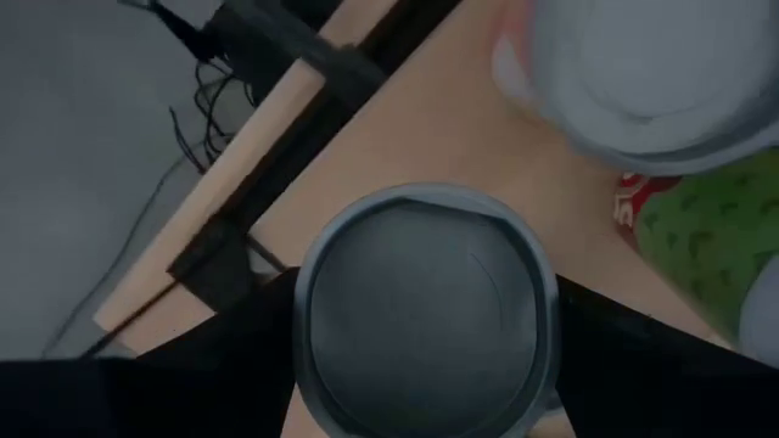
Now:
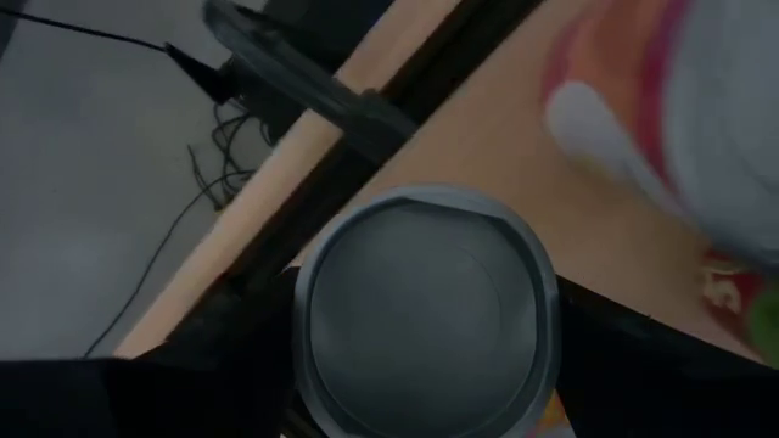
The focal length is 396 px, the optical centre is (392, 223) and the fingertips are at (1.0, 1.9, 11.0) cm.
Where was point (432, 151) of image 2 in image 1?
[398, 96]
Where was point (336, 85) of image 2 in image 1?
[320, 41]
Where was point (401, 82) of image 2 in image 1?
[375, 37]
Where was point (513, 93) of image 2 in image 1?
[464, 46]
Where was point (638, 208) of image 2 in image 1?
[561, 146]
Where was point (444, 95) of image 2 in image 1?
[411, 49]
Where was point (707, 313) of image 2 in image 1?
[617, 233]
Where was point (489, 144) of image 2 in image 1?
[445, 89]
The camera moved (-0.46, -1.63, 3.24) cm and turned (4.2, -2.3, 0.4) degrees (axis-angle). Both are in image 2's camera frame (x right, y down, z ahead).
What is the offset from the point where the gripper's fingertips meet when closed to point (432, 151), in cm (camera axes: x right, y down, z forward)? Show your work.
In image 1: (398, 96)
Lens distortion: small
Without the rotation = (398, 96) rotated by (-4.2, 2.3, -0.4) degrees = (413, 127)
Shift in y = 127 − 151 = -24 px
Pixels from centre = 127 − 223 = -96 px
Depth = (focal length × move down − pixels from centre × move ahead) ÷ shift = (396 × (-1.63) − (-96) × 3.24) ÷ (-24) = (-645.48 − (-311.04)) ÷ (-24) = -334.44 ÷ (-24) = 13.9 cm
Right of the camera = (x − centre x) × depth ÷ focal length = (432 − 392) × 13.9 ÷ 396 = 1.4 cm
Down from the camera = (y − centre y) × depth ÷ focal length = (151 − 223) × 13.9 ÷ 396 = -2.5 cm
From the fingertips = (right, down, depth) − fingertips = (1.4, -2.5, 13.9) − (1.0, 1.9, 11.0) = (0.4, -4.4, 2.9) cm
If I closed now, would that point be between the fingertips? no
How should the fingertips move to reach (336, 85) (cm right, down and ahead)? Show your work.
In image 1: (320, 41)
Lens distortion: small, but the point shifts too little to triangulate reliably
Depth by eye ≈ 15.0 cm
Right of the camera = (x − centre x) × depth ÷ focal length = (336 − 392) × 15.0 ÷ 396 = -2.1 cm
Down from the camera = (y − centre y) × depth ÷ focal length = (85 − 223) × 15.0 ÷ 396 = -5.2 cm
From the fingertips = (right, down, depth) − fingertips = (-2.1, -5.2, 15.0) − (1.0, 1.9, 11.0) = (-3.1, -7.1, 4.0) cm
If I closed now, would that point be between the fingertips? no
